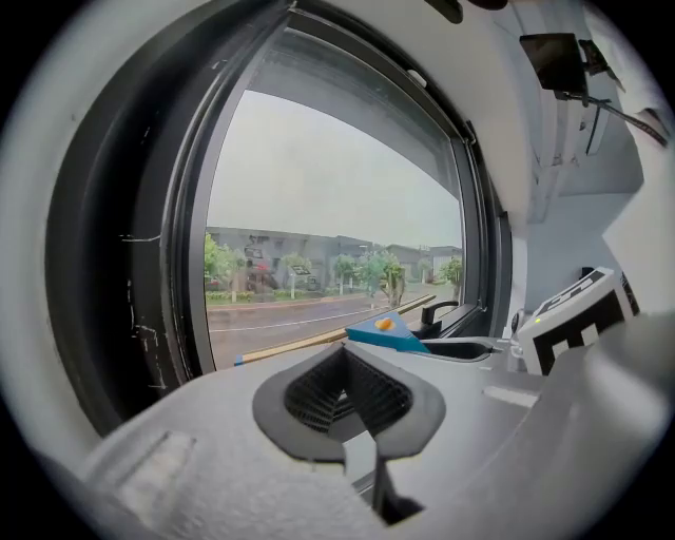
- farther from viewpoint the spot at (441,367) vs the spot at (461,349): the spot at (461,349)
- the spot at (325,390) distance from lens: 8 cm
- the spot at (462,190) z distance from camera: 52 cm
